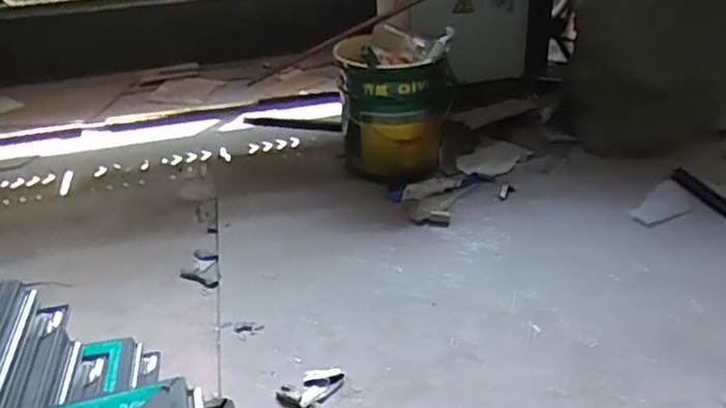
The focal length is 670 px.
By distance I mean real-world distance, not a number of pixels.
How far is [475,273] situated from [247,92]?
129.2 cm

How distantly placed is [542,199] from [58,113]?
1.729 metres

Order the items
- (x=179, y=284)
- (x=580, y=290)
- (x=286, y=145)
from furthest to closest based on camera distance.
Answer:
(x=286, y=145) → (x=179, y=284) → (x=580, y=290)

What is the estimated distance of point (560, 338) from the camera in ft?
4.102

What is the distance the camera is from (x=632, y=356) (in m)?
1.196

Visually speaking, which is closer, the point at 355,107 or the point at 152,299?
the point at 152,299

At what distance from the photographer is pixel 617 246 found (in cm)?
144.8

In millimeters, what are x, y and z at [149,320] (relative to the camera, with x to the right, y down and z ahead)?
(-442, 241, 1386)

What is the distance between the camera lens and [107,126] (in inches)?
93.03

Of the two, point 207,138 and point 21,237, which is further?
point 207,138

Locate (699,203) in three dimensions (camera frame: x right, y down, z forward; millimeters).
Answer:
(778, -1, 1547)

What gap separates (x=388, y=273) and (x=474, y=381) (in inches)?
13.59

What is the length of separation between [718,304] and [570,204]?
434 millimetres

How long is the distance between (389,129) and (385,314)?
0.530 metres

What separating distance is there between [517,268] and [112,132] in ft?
5.112

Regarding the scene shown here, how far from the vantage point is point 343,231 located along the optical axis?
159.6 centimetres

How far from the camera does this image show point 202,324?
1358 mm

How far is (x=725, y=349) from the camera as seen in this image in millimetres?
1197

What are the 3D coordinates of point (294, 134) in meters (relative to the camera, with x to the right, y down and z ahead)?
(-0.219, -0.223, 2.134)

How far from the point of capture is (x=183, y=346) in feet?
4.270

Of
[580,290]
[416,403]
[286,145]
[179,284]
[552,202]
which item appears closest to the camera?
[416,403]

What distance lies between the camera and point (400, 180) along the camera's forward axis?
6.019ft

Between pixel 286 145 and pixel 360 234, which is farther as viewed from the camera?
pixel 286 145
